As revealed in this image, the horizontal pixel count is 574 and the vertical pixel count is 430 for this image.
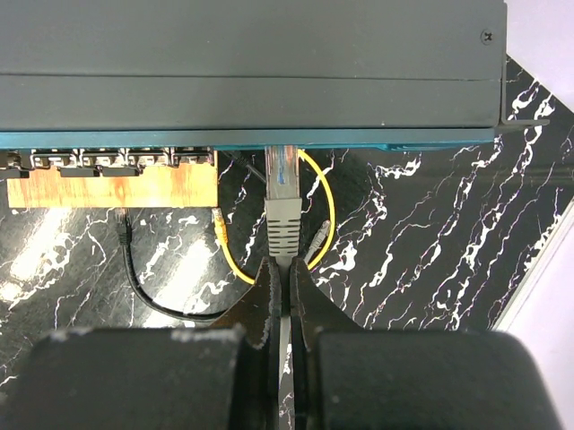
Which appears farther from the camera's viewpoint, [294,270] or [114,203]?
[114,203]

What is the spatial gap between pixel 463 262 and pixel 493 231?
6.4cm

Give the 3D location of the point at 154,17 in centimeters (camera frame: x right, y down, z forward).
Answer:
(-4.0, -6.0, 10.3)

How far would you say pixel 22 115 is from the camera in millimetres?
101

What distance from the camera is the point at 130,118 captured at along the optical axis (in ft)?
0.34

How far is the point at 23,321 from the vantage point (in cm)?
40.3

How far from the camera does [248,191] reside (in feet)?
1.42

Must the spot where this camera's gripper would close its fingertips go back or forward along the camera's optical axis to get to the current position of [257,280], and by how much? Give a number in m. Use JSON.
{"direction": "back", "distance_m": 0.035}

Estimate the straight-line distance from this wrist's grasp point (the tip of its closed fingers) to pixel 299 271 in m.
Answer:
0.03

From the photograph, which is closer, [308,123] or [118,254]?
[308,123]

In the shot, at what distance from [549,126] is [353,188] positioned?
1.016 ft

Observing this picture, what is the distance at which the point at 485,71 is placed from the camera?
120 millimetres

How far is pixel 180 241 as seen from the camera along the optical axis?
16.76 inches

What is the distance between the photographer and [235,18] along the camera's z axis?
10.7 cm

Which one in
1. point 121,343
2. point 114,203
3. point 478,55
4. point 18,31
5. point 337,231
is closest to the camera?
point 121,343

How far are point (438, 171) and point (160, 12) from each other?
44.4 cm

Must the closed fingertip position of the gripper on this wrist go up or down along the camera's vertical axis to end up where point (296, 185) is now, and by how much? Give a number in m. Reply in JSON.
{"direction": "up", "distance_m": 0.031}

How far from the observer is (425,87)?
0.12 meters

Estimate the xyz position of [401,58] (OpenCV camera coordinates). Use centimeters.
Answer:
(3.7, -5.3, 11.5)

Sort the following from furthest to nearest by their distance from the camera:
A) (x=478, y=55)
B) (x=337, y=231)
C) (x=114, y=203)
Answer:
(x=337, y=231), (x=114, y=203), (x=478, y=55)

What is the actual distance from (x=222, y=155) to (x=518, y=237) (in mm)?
441

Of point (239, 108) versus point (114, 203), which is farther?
point (114, 203)

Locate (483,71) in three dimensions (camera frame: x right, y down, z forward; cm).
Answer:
(6.7, -5.1, 12.0)

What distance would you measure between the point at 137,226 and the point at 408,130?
1.220ft

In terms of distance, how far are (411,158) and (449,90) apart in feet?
1.20

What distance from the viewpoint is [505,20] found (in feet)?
0.39

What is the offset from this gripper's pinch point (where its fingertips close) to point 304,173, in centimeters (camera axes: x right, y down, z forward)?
(1.9, -7.7, 29.5)
